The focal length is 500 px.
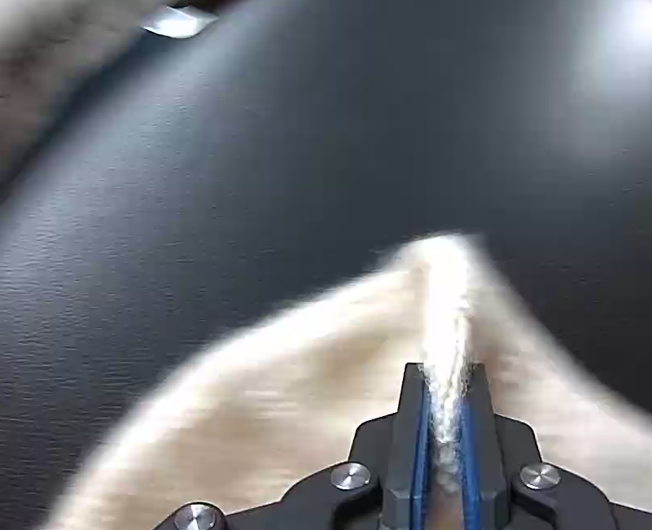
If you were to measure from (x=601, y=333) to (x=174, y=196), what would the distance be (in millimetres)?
169

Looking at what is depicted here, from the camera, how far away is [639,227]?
0.198 metres

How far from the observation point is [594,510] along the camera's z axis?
0.061 metres

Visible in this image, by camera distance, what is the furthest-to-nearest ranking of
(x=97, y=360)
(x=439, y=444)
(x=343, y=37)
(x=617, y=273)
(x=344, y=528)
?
(x=343, y=37), (x=617, y=273), (x=97, y=360), (x=439, y=444), (x=344, y=528)

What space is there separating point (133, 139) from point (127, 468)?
0.124 metres

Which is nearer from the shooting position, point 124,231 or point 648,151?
point 124,231

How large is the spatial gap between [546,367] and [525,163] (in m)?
0.099

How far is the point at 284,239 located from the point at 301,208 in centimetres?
1.5

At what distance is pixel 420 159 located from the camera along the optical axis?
199 mm

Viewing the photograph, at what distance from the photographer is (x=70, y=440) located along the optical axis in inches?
5.33

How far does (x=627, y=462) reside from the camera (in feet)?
0.426

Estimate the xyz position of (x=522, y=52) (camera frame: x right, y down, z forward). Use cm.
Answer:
(10.5, -11.9, 24.6)

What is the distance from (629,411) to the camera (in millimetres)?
157

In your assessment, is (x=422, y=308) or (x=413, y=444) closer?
(x=413, y=444)

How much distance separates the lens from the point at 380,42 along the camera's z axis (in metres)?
0.232

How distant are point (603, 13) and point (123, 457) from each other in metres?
0.382

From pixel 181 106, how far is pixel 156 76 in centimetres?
2.6

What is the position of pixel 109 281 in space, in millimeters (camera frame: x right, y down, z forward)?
(-75, 6, 161)

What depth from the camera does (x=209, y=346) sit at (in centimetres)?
15.4

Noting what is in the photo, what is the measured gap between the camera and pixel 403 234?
0.182 m

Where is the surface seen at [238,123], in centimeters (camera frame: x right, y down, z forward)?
(-3.7, -5.6, 19.7)

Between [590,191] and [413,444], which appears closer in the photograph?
[413,444]

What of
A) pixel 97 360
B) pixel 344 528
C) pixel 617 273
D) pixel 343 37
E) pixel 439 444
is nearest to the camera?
pixel 344 528
